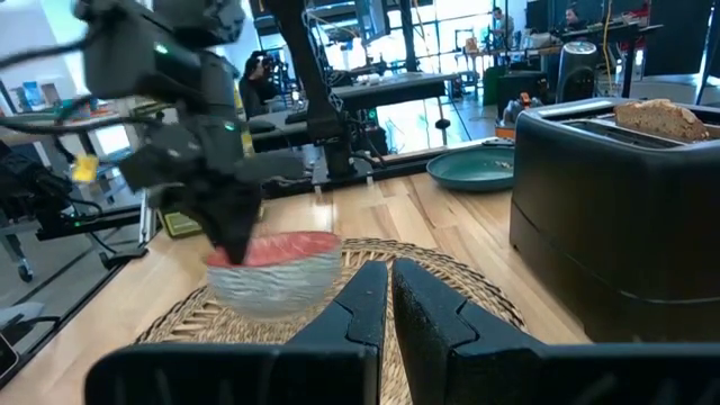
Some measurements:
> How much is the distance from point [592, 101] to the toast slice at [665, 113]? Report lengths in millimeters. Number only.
119
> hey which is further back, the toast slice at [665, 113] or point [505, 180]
point [505, 180]
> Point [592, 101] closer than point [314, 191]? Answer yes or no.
yes
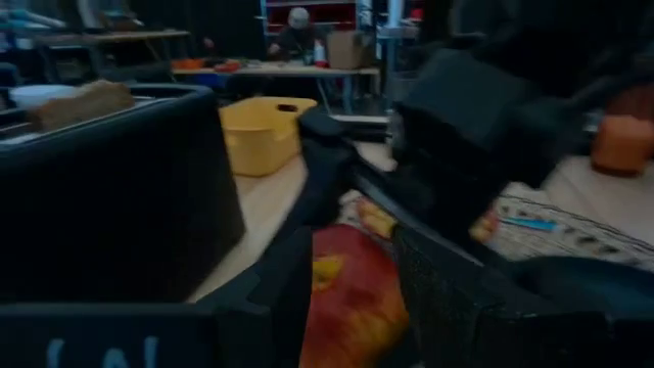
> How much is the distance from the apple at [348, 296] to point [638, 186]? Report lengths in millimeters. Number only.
506
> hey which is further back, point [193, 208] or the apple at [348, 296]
point [193, 208]
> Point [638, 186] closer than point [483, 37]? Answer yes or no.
no
